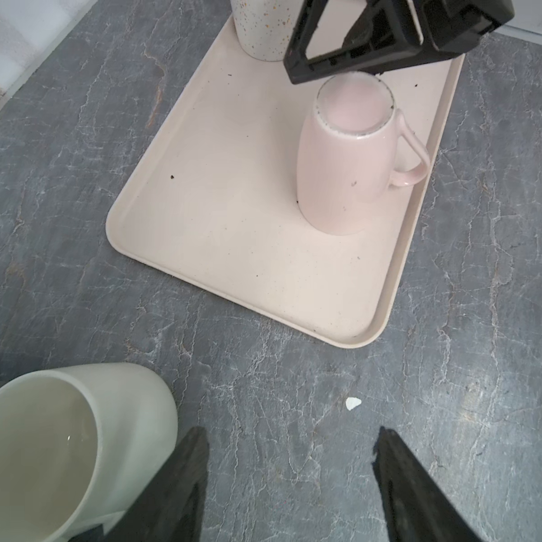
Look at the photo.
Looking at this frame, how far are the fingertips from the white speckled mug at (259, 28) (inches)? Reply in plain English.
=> 14.3 inches from the fingertips.
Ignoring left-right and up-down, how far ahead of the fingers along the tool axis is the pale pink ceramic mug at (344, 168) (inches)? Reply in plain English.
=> Still 6.1 inches.
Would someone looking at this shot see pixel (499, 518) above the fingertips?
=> No.
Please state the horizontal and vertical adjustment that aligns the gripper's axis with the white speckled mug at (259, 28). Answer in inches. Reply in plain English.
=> You'd move 1.3 inches to the left and 6.1 inches up.
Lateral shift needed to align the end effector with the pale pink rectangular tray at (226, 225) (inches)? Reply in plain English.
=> Estimate: 2.4 inches to the left.
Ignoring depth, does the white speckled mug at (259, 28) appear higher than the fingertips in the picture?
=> Yes.
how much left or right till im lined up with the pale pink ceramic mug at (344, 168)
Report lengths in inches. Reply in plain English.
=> Best guess: 1.5 inches to the right.
